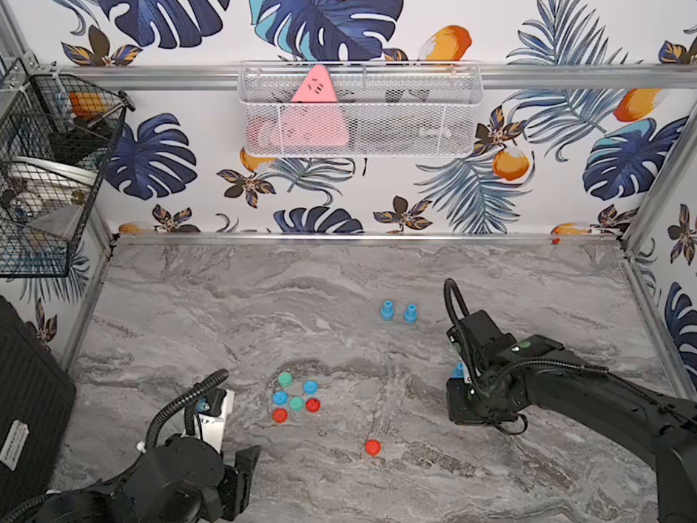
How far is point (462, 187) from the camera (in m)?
1.179
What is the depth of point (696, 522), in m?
0.466
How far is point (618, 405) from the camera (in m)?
0.539
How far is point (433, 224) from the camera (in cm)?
126.4
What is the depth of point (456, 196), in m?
1.197
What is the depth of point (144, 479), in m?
0.481
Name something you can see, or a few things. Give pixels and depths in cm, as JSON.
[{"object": "black wire basket", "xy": [18, 199], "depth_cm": 84.7}]
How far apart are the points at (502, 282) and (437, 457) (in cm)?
43.0
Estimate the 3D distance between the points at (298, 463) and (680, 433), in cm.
58.4
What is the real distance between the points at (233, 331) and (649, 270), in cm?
91.5
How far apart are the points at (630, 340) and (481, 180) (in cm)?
43.4
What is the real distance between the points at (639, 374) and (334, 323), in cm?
57.8
